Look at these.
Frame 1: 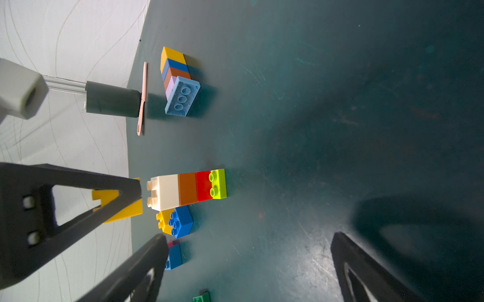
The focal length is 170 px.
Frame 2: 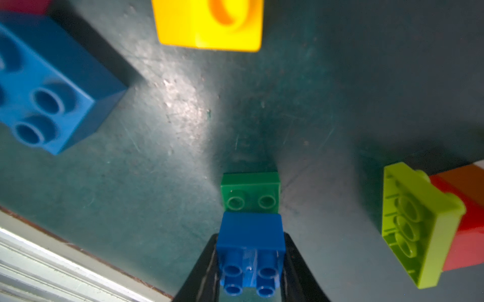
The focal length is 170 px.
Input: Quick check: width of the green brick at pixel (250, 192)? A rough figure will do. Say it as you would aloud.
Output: Twenty-one millimetres.
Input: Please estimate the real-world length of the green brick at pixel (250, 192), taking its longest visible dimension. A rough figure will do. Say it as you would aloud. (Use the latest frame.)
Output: Thirty-one millimetres.
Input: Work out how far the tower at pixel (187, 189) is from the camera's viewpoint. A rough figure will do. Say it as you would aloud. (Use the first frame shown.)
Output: One hundred eighty-five millimetres.
